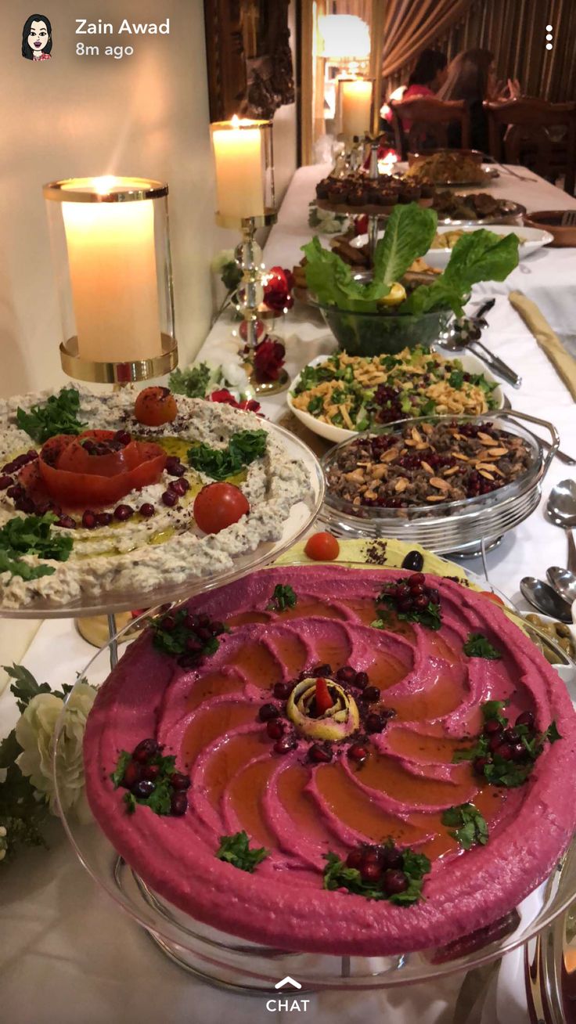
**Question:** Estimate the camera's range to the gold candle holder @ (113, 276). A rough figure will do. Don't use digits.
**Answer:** One hundred fourteen centimetres

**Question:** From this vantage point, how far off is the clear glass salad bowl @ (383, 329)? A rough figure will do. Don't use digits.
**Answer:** One hundred eighty-three centimetres

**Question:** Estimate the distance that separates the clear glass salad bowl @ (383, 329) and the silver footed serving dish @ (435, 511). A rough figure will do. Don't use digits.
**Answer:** Sixty-two centimetres

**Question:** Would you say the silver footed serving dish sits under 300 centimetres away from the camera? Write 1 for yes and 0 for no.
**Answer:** 1

